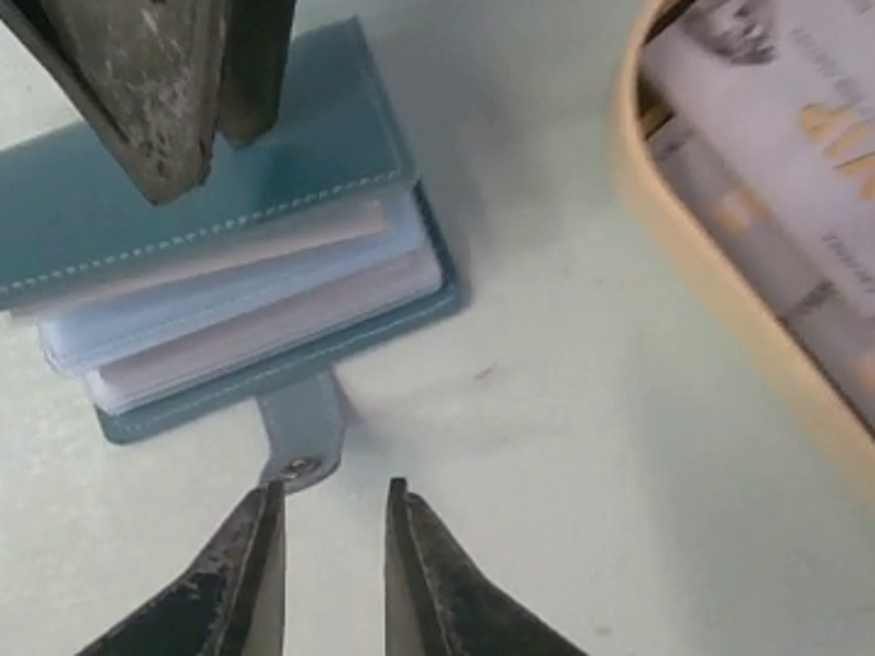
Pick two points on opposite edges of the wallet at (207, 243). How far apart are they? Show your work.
Actual span ≈ 8.9 cm
Edge pixels: (18, 317), (412, 165)
Apparent span = √((412 − 18)² + (317 − 165)²) = 422 px
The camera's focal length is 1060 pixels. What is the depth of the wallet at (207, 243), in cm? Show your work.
Depth = focal length × actual span / apparent span = 1060 × 8.9 / 422 = 22.4 cm
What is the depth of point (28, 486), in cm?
29.0
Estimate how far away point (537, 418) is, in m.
0.280
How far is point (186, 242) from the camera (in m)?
0.220
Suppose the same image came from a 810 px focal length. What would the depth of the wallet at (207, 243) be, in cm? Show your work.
Depth = focal length × actual span / apparent span = 810 × 8.9 / 422 = 17.1 cm
